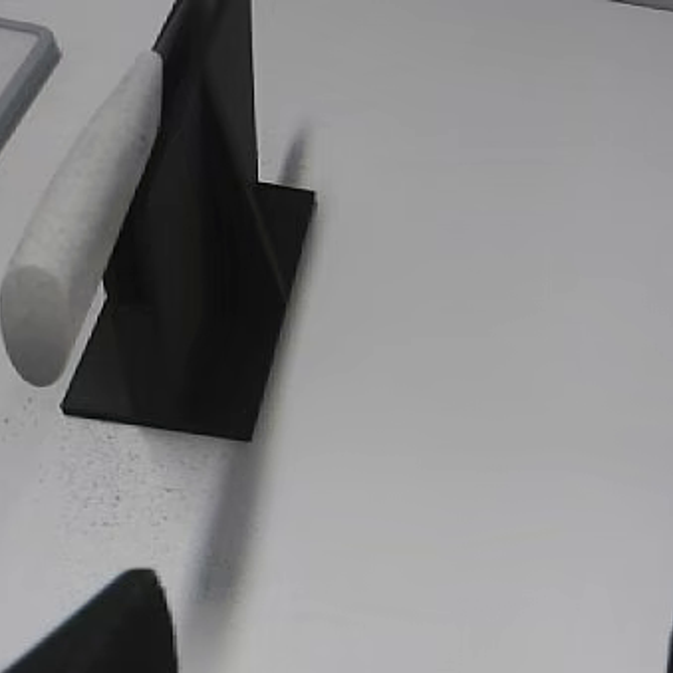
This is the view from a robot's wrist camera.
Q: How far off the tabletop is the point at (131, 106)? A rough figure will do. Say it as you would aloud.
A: Fourteen centimetres.
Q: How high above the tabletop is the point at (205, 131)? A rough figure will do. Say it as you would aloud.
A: Ten centimetres.
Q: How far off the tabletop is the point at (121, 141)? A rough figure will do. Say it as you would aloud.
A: Fourteen centimetres.
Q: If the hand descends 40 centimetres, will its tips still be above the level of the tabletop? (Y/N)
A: N.
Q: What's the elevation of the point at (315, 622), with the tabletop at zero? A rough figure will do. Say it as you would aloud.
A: Zero centimetres.
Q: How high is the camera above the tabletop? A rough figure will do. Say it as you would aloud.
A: Thirty-four centimetres.
